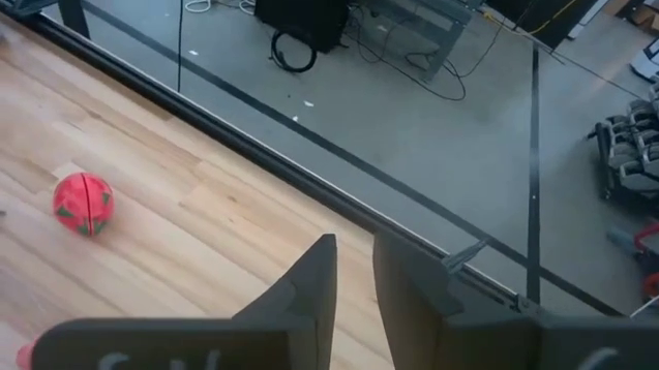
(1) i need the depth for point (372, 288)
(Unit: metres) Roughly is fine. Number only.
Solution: 0.39
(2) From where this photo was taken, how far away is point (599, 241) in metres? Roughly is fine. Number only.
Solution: 2.06
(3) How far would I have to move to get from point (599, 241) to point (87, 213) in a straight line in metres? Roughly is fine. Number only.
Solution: 2.61
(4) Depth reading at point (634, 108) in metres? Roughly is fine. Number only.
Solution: 2.59
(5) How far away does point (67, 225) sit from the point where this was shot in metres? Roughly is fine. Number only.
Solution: 0.31
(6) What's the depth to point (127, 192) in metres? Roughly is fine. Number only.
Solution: 0.37
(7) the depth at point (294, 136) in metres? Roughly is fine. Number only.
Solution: 1.76
